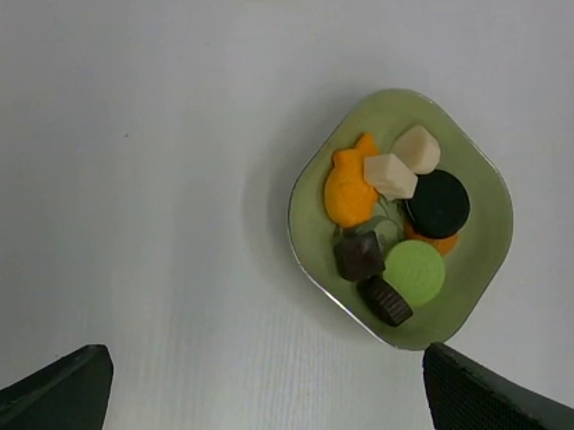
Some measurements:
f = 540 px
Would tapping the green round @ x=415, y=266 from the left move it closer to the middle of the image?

No

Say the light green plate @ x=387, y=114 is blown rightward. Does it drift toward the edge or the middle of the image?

The edge

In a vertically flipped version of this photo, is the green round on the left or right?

Right

